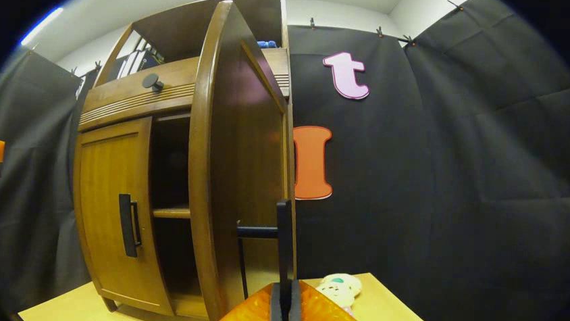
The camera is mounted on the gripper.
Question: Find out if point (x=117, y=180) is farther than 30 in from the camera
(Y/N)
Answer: N.

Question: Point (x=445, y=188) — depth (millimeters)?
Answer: About 731 mm.

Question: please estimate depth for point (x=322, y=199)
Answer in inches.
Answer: About 34 in.

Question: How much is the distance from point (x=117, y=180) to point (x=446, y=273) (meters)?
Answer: About 1.19 m.

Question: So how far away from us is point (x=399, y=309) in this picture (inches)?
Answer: About 17 in.

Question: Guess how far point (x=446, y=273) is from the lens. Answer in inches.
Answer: About 24 in.

